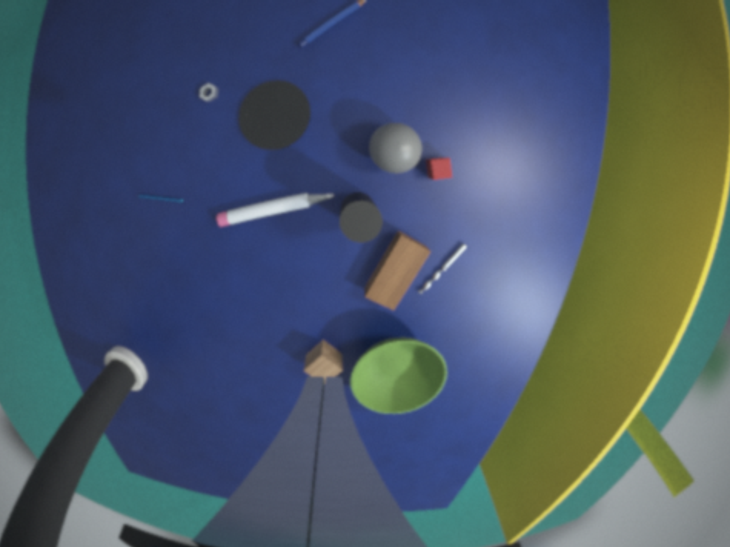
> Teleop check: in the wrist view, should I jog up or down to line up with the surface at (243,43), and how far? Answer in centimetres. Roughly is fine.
24 centimetres up
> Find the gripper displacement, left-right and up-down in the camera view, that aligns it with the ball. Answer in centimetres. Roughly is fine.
6 centimetres right, 10 centimetres up
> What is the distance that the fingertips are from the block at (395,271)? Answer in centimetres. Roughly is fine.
26 centimetres
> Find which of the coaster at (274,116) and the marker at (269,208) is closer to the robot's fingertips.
the marker
